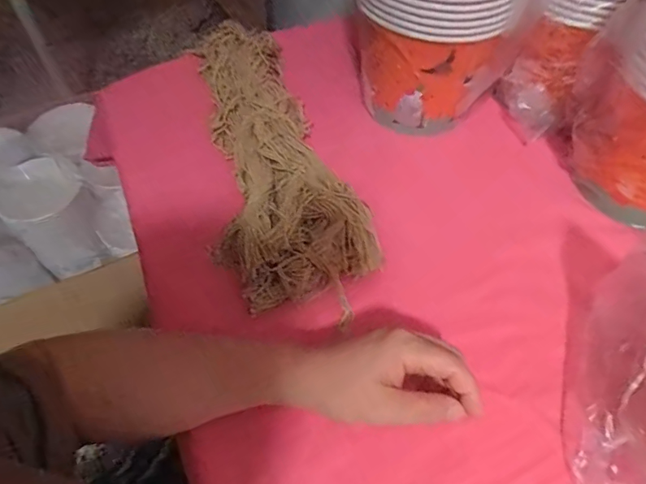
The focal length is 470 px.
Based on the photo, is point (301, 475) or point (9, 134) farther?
point (9, 134)

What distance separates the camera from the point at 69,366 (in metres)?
0.330

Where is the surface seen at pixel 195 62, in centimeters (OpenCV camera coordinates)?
(-17.0, -23.9, 62.1)

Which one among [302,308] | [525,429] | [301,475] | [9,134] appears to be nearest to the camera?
[301,475]

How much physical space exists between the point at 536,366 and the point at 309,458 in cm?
20.2

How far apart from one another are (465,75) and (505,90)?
0.086 metres

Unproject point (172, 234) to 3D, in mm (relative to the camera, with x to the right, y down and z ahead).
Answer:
(-154, -8, 478)

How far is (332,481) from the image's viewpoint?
32.4 centimetres

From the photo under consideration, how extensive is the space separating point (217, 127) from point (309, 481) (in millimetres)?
375

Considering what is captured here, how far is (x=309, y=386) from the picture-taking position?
30.9 cm

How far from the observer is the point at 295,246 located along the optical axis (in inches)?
15.61

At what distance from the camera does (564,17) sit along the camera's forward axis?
437 mm

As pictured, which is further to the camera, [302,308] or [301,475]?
[302,308]

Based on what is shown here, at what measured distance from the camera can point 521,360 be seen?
15.40 inches

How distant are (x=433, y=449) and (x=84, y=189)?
0.826m

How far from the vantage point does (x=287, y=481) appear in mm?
320

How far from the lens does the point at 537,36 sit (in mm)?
453

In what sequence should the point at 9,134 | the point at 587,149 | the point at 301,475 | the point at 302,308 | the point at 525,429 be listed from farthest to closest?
the point at 9,134 → the point at 587,149 → the point at 302,308 → the point at 525,429 → the point at 301,475

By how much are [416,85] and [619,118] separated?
0.192 meters

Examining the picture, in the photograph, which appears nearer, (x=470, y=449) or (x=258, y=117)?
(x=470, y=449)

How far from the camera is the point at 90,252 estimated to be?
0.966m

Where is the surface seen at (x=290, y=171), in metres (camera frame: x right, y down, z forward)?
(-0.031, -0.067, 0.442)

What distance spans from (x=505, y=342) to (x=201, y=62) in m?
0.503
